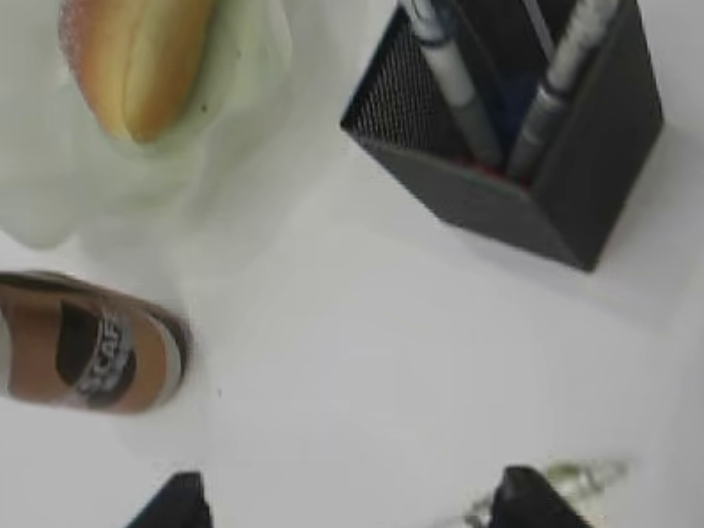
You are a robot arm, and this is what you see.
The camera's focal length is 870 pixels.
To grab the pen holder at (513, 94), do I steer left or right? Right.
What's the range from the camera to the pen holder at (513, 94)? 36.7 cm.
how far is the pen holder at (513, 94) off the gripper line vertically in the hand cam Up: 0.5 cm.
